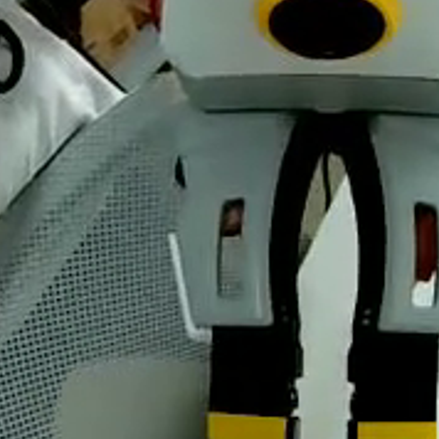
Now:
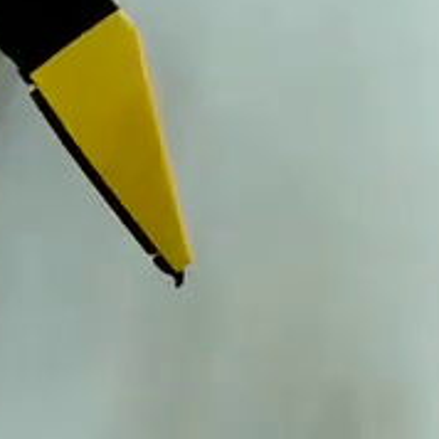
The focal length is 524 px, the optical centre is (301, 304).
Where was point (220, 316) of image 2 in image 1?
out of view
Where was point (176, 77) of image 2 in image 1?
out of view
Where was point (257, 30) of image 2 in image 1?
out of view
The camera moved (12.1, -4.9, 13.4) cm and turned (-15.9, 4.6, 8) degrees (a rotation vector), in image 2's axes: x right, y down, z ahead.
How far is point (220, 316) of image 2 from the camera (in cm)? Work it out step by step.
In image 1: out of view, so can't triangulate
Depth by eye ≈ 17.1 cm
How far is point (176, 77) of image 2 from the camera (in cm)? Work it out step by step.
In image 1: out of view, so can't triangulate
Depth by eye ≈ 19.2 cm
